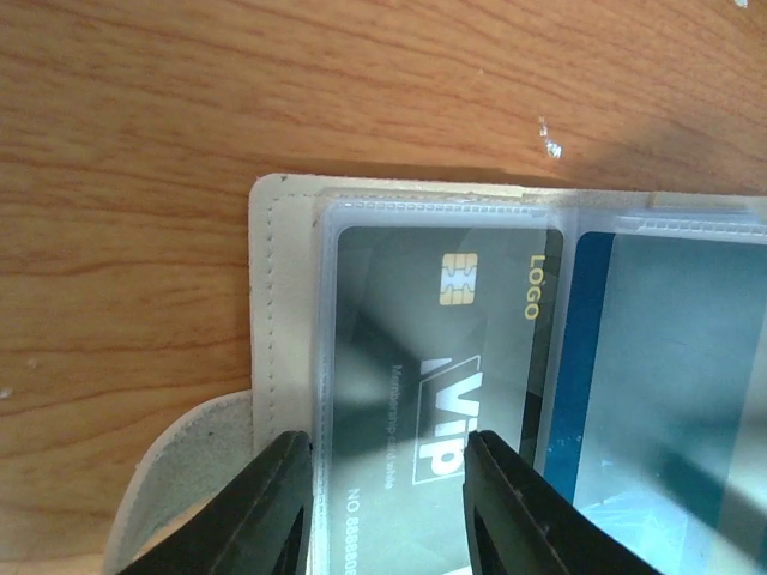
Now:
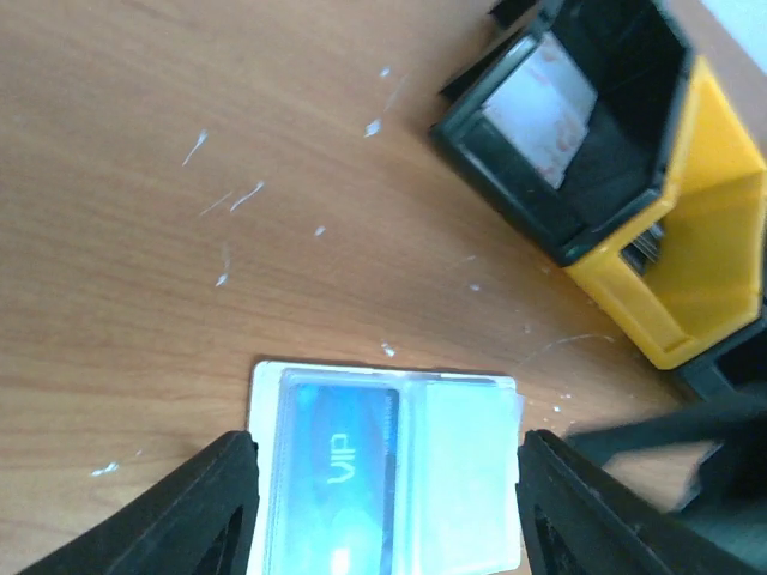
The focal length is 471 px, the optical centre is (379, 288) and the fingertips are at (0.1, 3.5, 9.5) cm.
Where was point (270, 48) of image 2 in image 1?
out of view
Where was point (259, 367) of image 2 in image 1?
[264, 187]
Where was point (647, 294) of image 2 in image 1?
out of view
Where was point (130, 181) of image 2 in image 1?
out of view
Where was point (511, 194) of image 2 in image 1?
out of view
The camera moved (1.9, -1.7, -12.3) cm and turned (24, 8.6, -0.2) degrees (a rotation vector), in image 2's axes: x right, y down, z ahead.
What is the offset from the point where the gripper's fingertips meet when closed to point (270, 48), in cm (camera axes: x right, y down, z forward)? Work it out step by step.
Same point in image 1: out of view, so can't triangulate
Depth by eye: about 23.4 cm
Right of the camera: about -5.5 cm
Down from the camera: about -12.1 cm
From the fingertips = (right, down, depth) - fingertips = (-5.5, -12.1, 23.4) - (0.1, 3.5, 9.5) = (-5.6, -15.6, 13.9) cm
Would closing now pinch that exact spot? no
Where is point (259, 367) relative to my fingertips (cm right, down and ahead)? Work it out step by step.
Same point in image 1: (264, 187)
Lens distortion: small
Without the rotation = (264, 187) rotated by (-24, -8.6, 0.2) degrees = (185, 387)
Parallax in x = 185 - 259 = -74 px
Pixels from centre = 185 - 379 = -194 px
Depth = (focal length * move right - pixels from centre * move ahead) / parallax = (471 * 1.9 - (-194) * (-12.3)) / (-74) = (894.9 - 2386.2) / (-74) = -1491.3 / (-74) = 20.2 cm
Right of the camera = (x - centre x) * depth / focal length = (259 - 379) * 20.2 / 471 = -5.1 cm
Down from the camera = (y - centre y) * depth / focal length = (367 - 288) * 20.2 / 471 = 3.4 cm
From the fingertips = (right, down, depth) - fingertips = (-5.1, 3.4, 20.2) - (0.1, 3.5, 9.5) = (-5.2, -0.1, 10.7) cm
Would closing now pinch that exact spot? no
